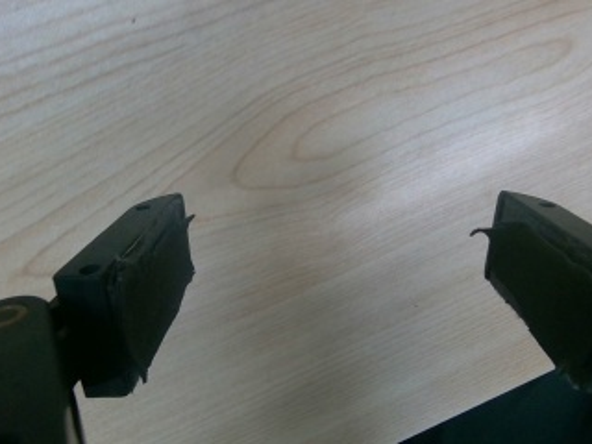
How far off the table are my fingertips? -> 3.0 cm
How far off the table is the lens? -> 13.5 cm
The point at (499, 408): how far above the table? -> 0.0 cm
